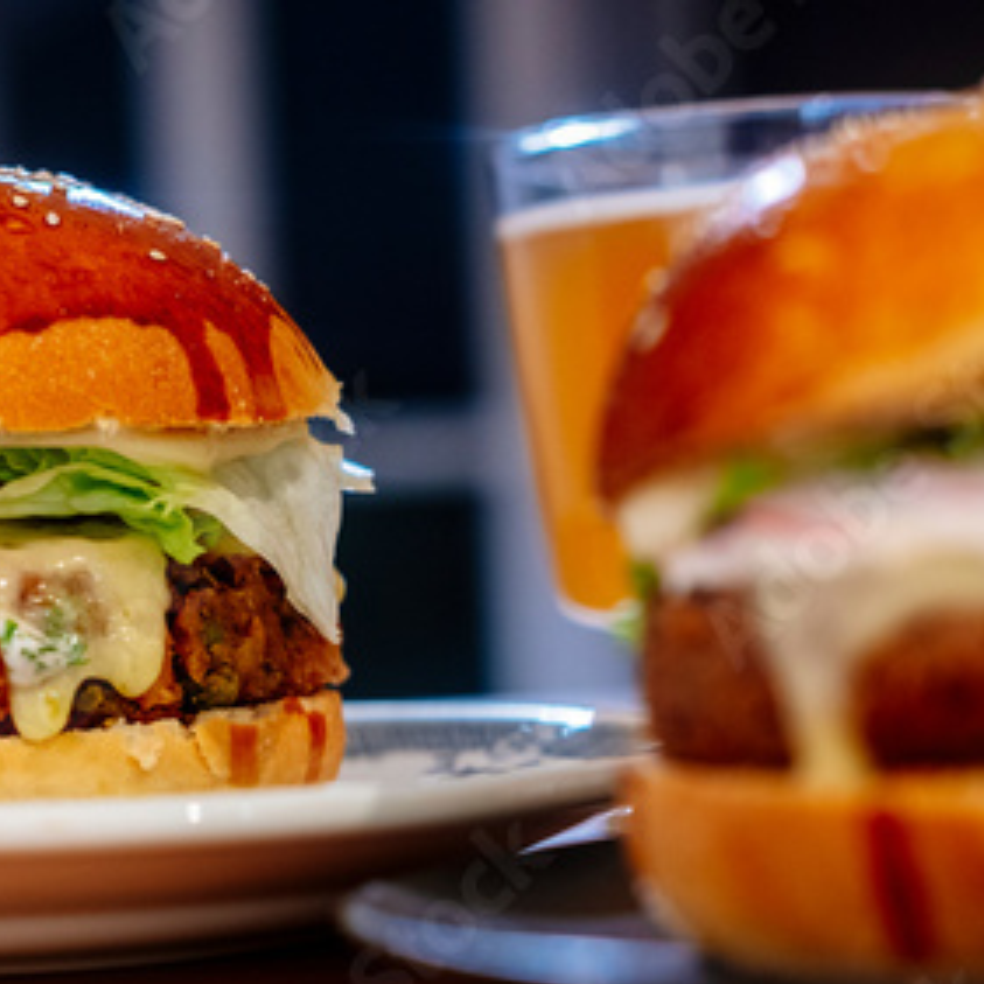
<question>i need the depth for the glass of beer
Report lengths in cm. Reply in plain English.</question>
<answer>It's 62.0 cm away.</answer>
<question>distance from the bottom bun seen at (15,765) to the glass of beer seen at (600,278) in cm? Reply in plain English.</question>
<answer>Around 18.5 cm, point to point.</answer>
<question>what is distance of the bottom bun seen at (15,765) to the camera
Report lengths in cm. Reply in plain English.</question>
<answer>The depth is 49.1 cm.</answer>
